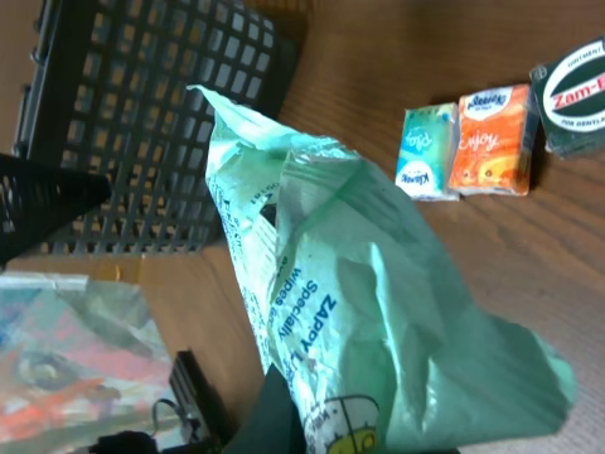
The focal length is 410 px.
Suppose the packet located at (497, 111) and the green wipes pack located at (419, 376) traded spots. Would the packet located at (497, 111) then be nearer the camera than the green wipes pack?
yes
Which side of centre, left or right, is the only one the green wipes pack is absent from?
left
